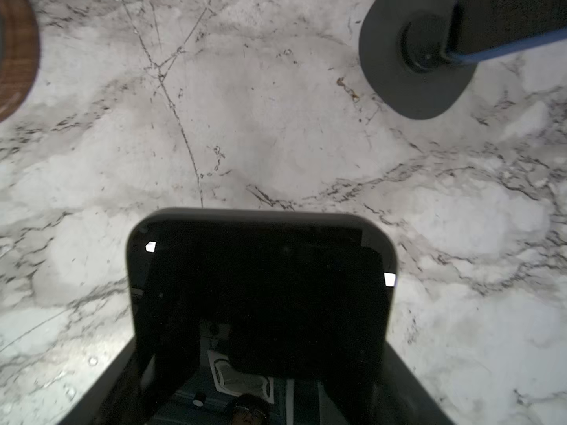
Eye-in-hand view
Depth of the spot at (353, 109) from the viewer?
The spot at (353, 109) sits about 175 mm away.
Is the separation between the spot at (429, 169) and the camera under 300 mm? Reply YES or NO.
YES.
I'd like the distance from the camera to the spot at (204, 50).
It's 144 mm away.
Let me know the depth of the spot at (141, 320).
70 mm or so.
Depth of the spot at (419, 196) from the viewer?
196 mm, roughly.
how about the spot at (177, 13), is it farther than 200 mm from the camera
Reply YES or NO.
NO.
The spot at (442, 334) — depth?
The camera is 217 mm from the spot at (442, 334).
